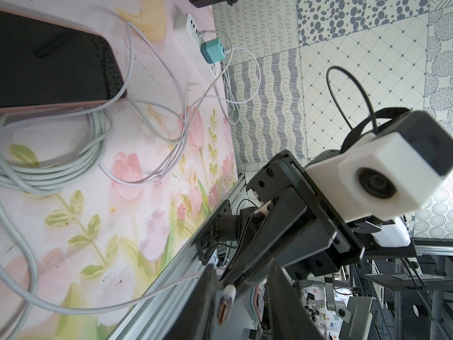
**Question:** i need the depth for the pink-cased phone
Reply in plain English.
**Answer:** The distance between the camera and the pink-cased phone comes out to 16.5 cm.

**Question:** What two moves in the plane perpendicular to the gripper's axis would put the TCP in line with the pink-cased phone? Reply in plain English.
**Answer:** The horizontal and vertical correction to target the pink-cased phone is 18.3 cm left and 5.4 cm up.

